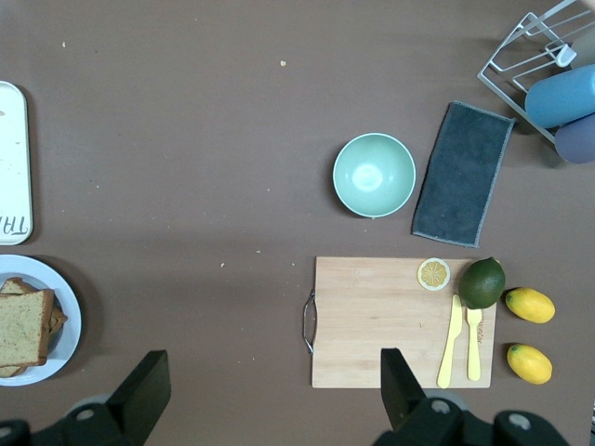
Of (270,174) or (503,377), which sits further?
(503,377)

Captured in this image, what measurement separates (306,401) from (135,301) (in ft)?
1.159

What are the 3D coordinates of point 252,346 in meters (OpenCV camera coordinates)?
(-0.084, 0.216, 0.637)

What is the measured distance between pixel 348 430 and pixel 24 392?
58.0 centimetres

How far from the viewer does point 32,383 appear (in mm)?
597

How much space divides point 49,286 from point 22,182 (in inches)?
7.05

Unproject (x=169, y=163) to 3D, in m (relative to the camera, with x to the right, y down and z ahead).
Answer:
(-0.220, -0.102, 0.608)

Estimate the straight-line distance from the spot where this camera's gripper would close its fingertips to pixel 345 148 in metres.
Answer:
0.457

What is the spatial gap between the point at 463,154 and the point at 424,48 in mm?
194

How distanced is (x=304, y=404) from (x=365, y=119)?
0.519 m

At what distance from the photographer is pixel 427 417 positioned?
100 mm

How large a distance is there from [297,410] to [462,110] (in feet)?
1.988

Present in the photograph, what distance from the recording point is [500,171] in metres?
0.635

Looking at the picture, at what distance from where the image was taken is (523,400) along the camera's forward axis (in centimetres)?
67.0

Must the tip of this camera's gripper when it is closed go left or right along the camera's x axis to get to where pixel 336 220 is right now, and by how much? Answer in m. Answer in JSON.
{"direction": "right", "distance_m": 0.074}

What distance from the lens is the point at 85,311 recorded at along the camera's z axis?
62.2cm

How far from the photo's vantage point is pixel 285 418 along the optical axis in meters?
0.650

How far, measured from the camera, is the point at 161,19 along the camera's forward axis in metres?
0.587

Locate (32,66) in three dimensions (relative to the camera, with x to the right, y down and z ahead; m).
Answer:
(-0.438, -0.259, 0.584)

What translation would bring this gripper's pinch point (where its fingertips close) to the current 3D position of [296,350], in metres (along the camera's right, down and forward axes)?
(0.004, 0.166, 0.477)

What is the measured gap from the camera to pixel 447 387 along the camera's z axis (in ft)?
2.129

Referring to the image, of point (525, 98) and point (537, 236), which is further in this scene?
point (537, 236)

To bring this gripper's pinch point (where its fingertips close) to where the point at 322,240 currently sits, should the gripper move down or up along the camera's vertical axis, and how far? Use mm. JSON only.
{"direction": "up", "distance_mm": 32}

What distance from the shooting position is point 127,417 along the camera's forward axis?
0.374ft

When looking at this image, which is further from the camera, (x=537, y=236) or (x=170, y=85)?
(x=537, y=236)
